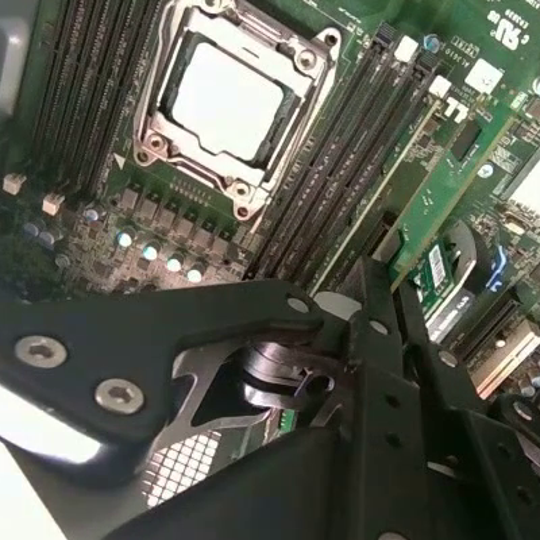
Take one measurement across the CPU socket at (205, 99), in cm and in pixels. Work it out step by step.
Physical span: about 7.8 cm
Opposite edges: (146, 82), (309, 130)
Span in the image = sqrt((309 - 146)^2 + (130 - 82)^2) = 170 px
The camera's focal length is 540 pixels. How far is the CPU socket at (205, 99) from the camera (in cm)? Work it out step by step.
Distance = focal length * physical span / span in the image = 540 * 7.8 / 170 = 24.8 cm
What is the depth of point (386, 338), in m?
0.123
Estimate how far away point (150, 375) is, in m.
0.080
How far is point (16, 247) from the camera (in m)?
0.301
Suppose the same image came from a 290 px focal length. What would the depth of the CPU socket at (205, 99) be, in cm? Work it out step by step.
Distance = focal length * physical span / span in the image = 290 * 7.8 / 170 = 13.3 cm
